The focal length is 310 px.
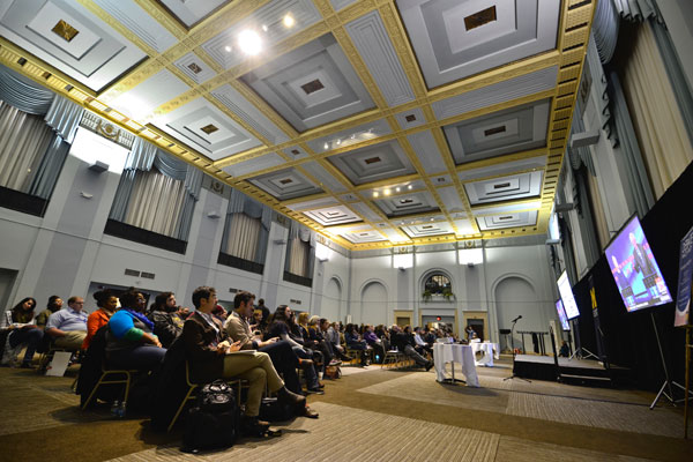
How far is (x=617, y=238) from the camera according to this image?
3.75 m

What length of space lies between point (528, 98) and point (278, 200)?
27.5 ft

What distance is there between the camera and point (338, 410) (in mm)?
2910

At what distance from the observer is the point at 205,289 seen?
2.53 meters

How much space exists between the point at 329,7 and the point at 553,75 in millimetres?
4339

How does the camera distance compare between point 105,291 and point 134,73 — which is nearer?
point 105,291

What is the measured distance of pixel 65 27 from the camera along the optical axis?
532 cm

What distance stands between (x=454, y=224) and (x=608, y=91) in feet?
29.2

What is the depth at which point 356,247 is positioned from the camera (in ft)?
55.3

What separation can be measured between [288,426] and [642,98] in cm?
528

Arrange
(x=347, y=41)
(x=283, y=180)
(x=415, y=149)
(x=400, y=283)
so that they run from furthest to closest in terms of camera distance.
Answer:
1. (x=400, y=283)
2. (x=283, y=180)
3. (x=415, y=149)
4. (x=347, y=41)

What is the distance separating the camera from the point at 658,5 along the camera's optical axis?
272 cm

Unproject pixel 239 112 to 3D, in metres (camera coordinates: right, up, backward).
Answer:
(-2.47, 2.73, -7.06)

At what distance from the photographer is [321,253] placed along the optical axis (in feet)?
48.0

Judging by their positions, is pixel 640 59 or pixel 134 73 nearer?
pixel 640 59

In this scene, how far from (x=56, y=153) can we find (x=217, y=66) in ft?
13.3

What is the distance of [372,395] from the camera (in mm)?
3695

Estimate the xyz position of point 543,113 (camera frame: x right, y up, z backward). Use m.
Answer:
(4.38, 2.61, -6.81)

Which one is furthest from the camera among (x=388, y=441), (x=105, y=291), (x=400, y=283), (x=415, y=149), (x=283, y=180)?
(x=400, y=283)

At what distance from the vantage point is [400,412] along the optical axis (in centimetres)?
293

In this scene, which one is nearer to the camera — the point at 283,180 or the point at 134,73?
the point at 134,73

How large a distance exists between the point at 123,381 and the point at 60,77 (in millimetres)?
6949

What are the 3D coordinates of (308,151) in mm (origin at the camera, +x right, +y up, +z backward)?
(-1037, 2185, -8445)
